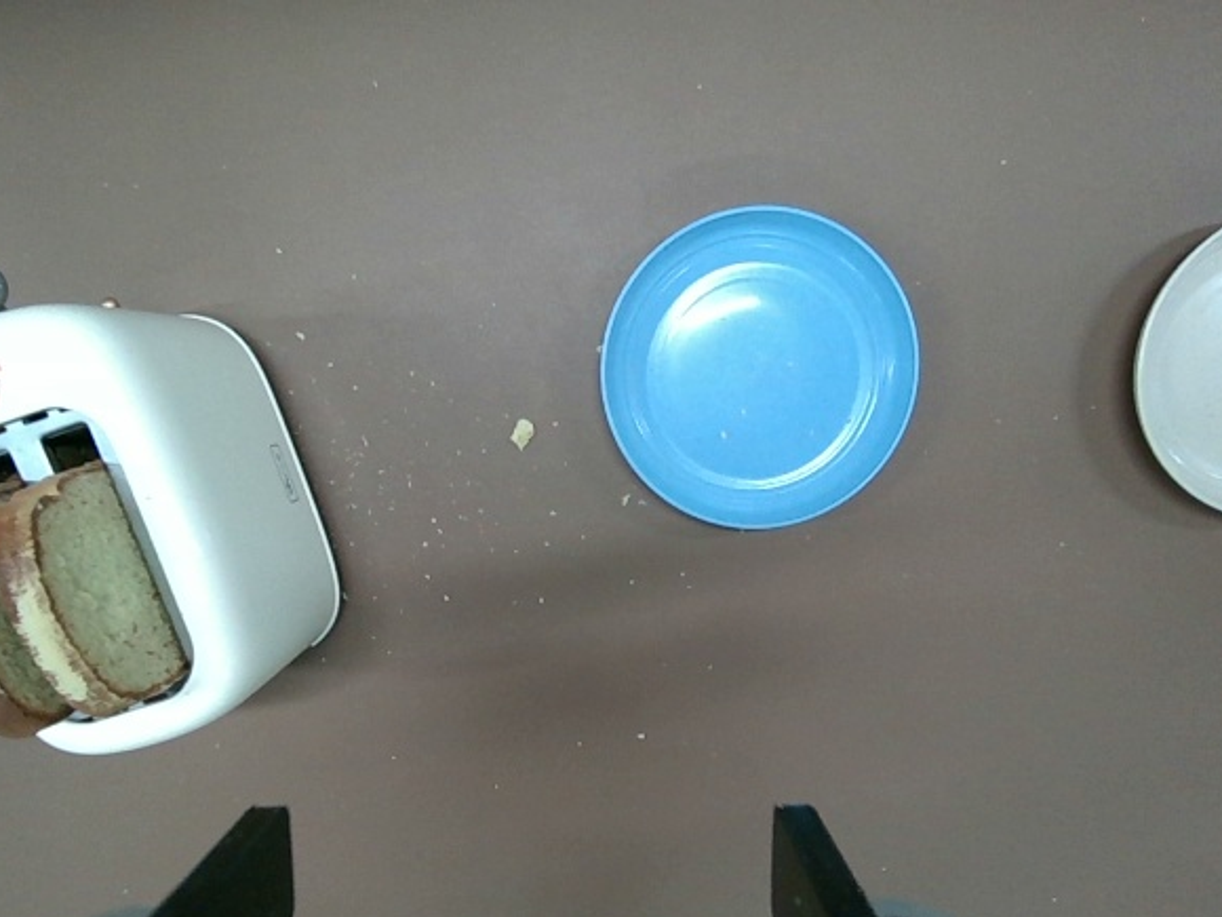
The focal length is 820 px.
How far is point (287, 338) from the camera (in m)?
0.530
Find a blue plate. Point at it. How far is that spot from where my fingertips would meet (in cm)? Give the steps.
Where the fingertips would meet: at (534, 824), depth: about 16.4 cm
Blue plate: at (759, 361), depth: about 52.0 cm
Ahead = object depth - fingertip depth = 52.0 - 16.4 = 35.6 cm
Right of the fingertips: about 12.1 cm
Down from the fingertips: about -16.0 cm
Total distance = sqrt(ahead^2 + right^2 + down^2) = sqrt(35.6^2 + 12.1^2 + (-16.0)^2) = 40.9 cm
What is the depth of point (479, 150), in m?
0.510
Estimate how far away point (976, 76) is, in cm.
49.8
